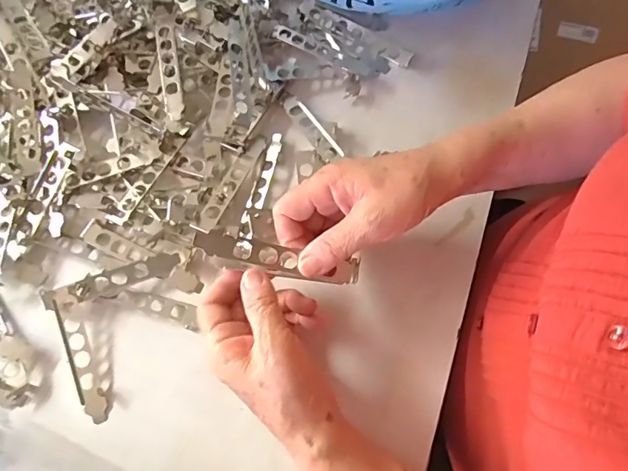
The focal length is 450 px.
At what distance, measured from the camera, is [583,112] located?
1.130 ft

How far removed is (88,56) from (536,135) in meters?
0.431

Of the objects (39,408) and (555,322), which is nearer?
(555,322)

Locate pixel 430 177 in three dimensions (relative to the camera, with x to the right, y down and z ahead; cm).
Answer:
(8.2, -4.1, 31.2)

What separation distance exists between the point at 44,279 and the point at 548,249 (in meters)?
0.438

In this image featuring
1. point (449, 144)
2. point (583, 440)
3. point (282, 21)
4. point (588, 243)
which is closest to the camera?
point (583, 440)

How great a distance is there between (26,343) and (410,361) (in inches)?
13.01

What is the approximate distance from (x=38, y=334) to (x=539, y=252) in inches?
16.94

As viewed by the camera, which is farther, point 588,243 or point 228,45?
point 228,45

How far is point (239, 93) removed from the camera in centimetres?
45.8

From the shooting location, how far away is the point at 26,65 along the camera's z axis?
1.491 ft

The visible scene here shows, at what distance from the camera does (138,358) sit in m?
0.399

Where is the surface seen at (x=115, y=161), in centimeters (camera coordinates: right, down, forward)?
(-19.0, -7.1, 43.7)

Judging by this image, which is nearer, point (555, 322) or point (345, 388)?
point (555, 322)

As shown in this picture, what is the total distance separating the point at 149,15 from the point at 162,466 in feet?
1.400

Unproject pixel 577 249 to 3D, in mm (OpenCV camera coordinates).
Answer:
(148, 8, 246)

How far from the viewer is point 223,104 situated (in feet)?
1.479

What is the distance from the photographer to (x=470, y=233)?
0.419 meters

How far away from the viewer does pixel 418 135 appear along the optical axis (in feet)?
1.529

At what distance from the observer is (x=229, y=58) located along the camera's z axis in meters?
0.461

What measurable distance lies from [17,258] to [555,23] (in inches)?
45.18

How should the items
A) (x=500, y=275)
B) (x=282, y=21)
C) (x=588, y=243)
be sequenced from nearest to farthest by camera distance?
(x=588, y=243) < (x=500, y=275) < (x=282, y=21)

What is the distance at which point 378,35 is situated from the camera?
48.9cm
